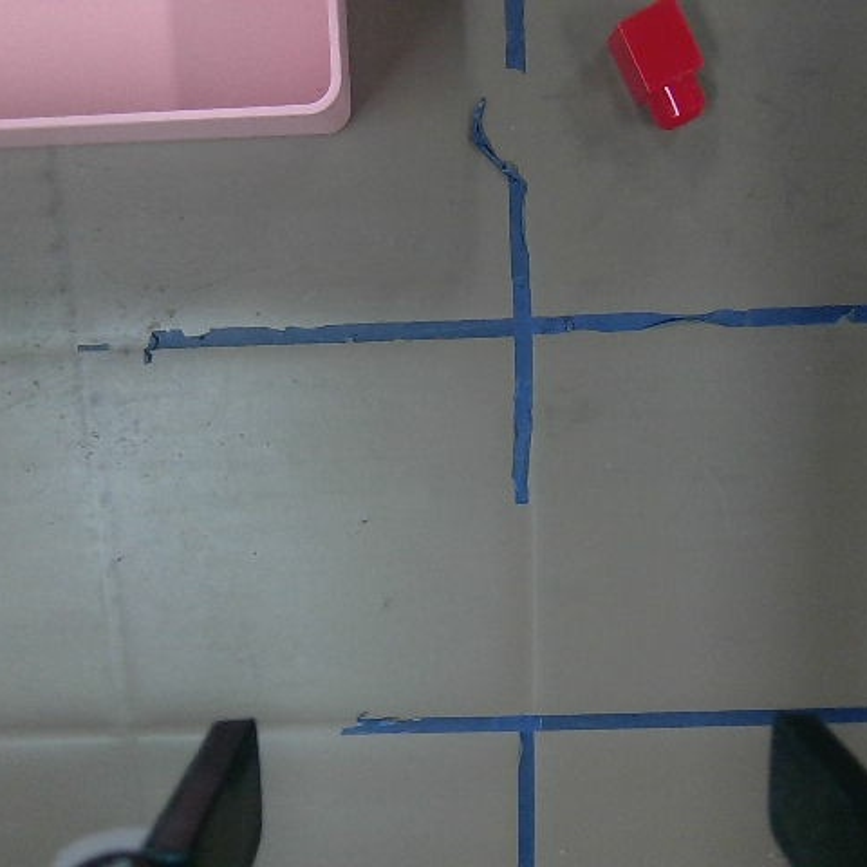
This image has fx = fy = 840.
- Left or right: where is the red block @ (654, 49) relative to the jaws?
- Right, I think.
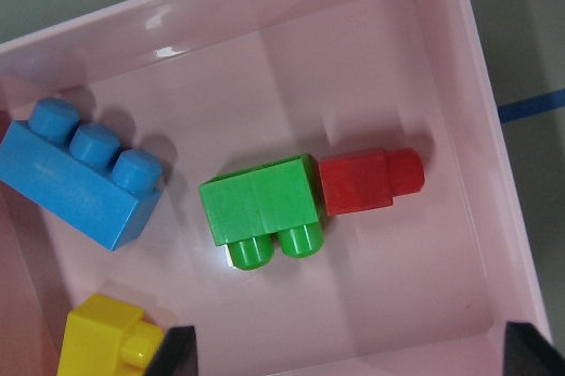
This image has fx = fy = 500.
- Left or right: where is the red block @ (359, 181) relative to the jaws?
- Right, I think.
